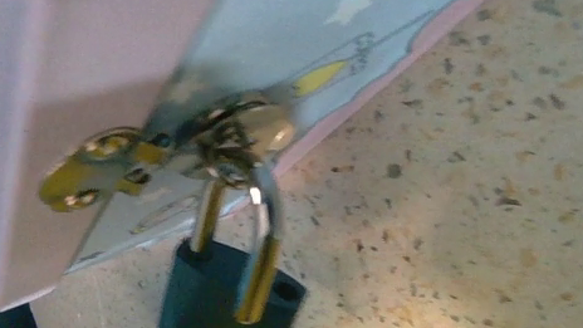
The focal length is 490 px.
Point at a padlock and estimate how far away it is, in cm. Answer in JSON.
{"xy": [231, 307], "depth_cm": 8.4}
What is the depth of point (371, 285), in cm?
11.9
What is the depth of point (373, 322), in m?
0.12
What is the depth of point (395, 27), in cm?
7.6
